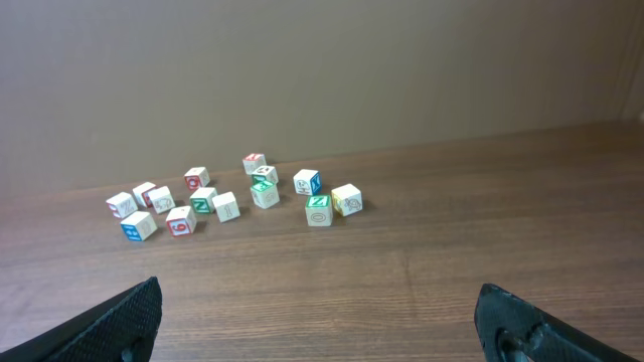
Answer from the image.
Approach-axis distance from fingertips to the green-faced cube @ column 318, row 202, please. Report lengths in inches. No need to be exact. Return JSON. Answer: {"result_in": 12}
